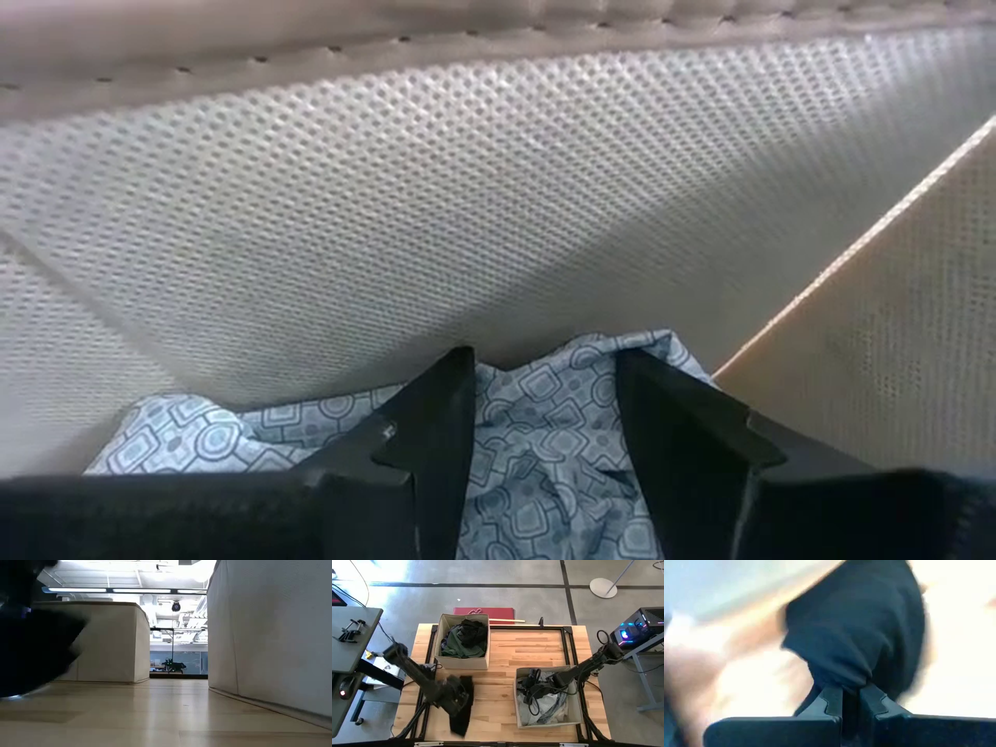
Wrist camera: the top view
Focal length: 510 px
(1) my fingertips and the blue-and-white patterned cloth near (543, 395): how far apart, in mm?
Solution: 8 mm
